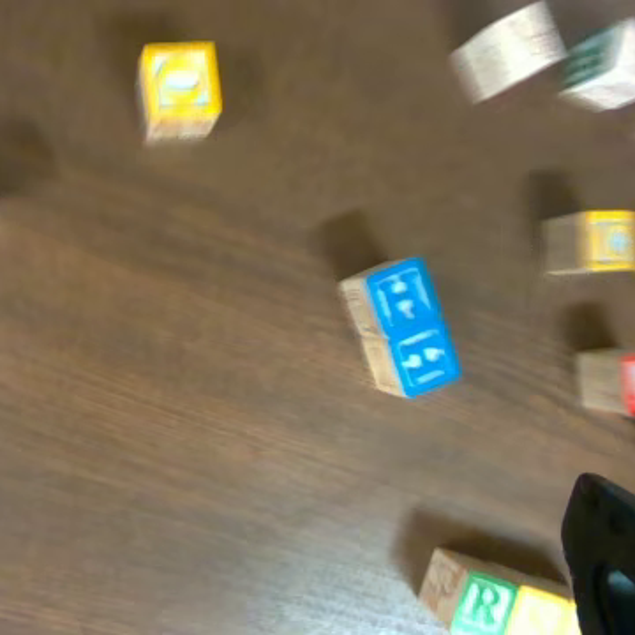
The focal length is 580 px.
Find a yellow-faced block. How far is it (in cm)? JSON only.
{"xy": [612, 244], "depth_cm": 29.0}
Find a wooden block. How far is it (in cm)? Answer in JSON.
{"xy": [618, 69], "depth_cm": 29.1}
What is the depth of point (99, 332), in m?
0.27
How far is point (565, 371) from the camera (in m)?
0.32
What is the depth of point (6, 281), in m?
0.26
